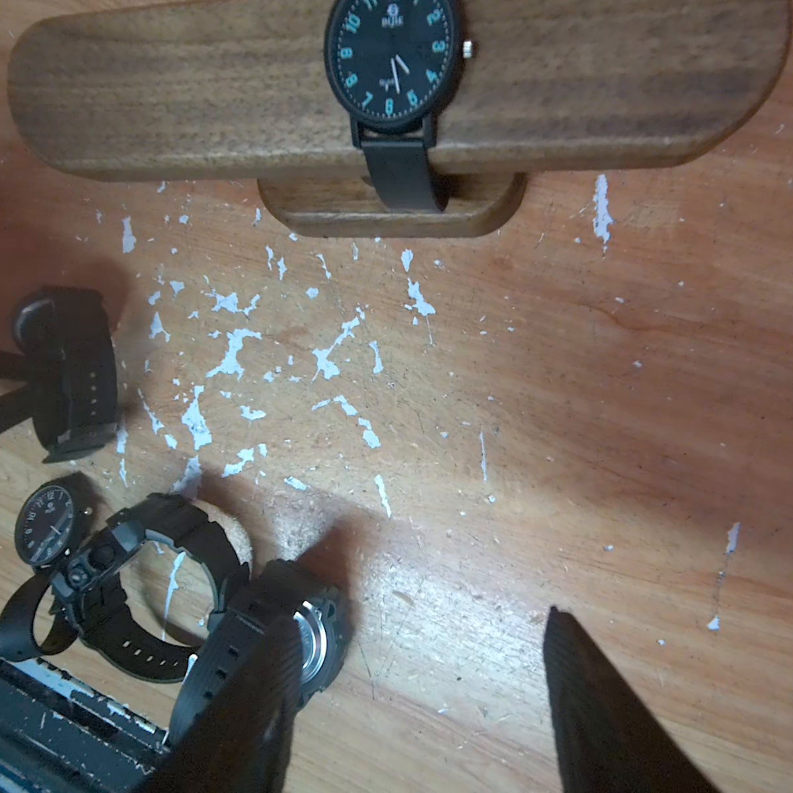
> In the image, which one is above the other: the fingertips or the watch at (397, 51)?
the watch at (397, 51)
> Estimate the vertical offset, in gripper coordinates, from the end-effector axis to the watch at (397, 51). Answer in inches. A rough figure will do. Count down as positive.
-4
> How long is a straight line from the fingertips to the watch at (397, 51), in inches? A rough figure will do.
6
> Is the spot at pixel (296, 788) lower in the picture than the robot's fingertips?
yes
